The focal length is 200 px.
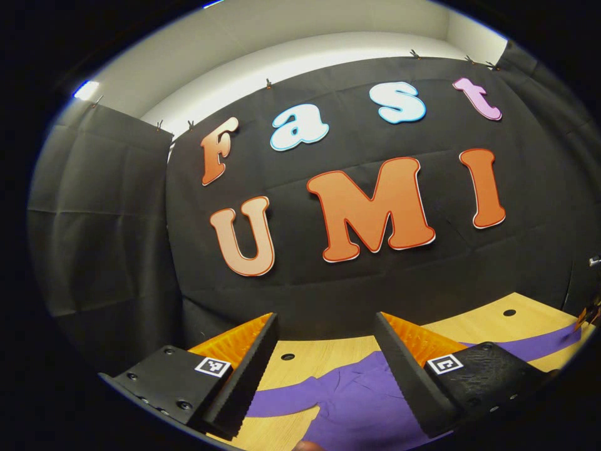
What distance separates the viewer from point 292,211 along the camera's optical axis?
2.442 feet

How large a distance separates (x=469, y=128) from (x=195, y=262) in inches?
57.31

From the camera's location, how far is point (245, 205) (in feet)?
2.725

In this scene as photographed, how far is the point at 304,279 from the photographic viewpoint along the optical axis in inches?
29.37

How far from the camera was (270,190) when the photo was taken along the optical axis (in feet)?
2.594

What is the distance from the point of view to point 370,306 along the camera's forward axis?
0.672 m

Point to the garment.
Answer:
[357, 401]

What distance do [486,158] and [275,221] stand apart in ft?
2.887

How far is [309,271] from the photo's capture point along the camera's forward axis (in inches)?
28.93

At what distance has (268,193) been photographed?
79.4cm

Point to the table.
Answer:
[488,326]

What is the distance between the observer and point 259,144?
85.8 cm

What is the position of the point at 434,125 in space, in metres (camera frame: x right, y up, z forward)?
(0.479, 0.430, 0.532)

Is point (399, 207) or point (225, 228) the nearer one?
point (399, 207)

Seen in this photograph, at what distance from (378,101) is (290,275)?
87.4 cm

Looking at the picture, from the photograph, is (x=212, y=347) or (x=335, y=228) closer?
(x=212, y=347)

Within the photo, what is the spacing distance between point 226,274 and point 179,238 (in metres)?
0.399

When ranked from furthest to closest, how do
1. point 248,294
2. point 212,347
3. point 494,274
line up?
point 248,294, point 494,274, point 212,347

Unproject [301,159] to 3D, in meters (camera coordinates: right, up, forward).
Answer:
(-0.001, 0.293, 0.747)
